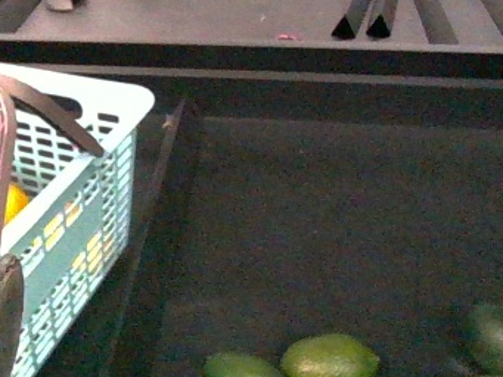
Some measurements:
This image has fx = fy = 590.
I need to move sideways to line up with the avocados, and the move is 3.5 inches right.
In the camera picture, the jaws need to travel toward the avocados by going down.
